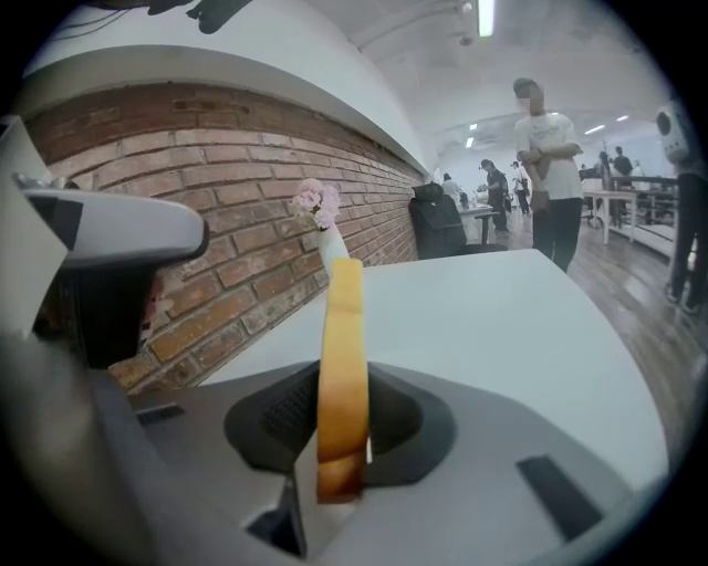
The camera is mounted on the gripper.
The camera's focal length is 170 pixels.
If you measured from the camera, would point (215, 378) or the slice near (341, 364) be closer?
The slice near (341, 364)

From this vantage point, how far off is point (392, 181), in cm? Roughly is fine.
110 centimeters

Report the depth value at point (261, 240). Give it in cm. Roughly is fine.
37 centimeters

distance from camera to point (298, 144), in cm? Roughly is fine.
45 centimeters

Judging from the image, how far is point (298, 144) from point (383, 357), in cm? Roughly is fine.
65 centimeters

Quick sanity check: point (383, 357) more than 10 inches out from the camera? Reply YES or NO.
NO

